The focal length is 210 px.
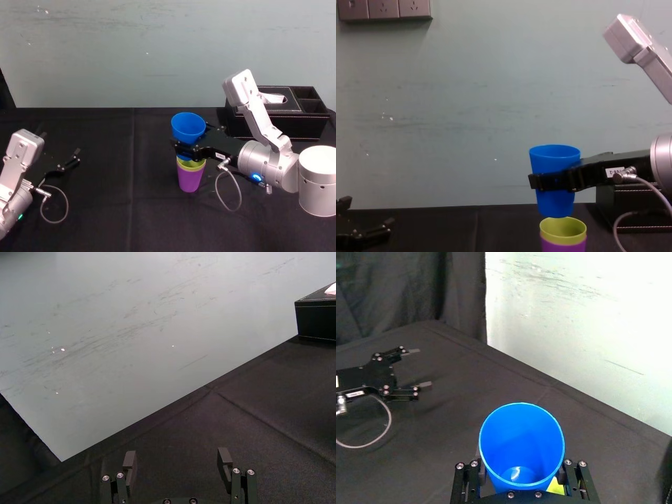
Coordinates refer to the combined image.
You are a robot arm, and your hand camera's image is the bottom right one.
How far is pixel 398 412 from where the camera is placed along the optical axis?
17.06 inches

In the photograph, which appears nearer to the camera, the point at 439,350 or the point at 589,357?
the point at 439,350

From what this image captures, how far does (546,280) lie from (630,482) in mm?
646

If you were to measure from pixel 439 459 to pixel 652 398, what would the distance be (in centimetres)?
64.5

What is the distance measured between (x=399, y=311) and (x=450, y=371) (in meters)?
0.372

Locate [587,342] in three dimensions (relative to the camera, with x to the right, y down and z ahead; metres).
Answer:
(0.280, -0.134, 0.711)

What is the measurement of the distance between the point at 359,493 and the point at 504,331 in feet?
2.659

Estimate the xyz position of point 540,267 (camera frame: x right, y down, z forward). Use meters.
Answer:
(0.119, -0.393, 0.711)

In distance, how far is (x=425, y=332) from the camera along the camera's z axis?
0.725m

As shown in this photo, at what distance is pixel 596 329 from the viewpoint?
2.200 feet

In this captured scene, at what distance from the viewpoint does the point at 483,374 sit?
0.541 m

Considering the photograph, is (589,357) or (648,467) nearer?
(648,467)

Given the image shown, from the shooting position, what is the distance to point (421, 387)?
1.115 feet

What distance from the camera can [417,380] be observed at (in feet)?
1.700

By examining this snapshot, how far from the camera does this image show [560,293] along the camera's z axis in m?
0.700

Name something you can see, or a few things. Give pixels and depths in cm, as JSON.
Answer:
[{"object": "blue cup", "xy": [519, 449], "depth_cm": 18.6}]

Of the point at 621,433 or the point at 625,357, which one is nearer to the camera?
the point at 621,433

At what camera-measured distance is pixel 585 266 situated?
609 millimetres
